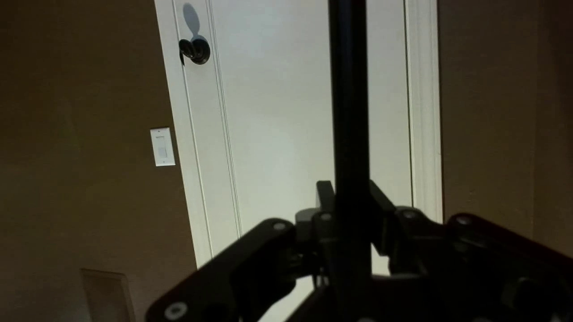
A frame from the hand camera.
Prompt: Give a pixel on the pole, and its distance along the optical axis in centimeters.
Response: (350, 112), 13 cm

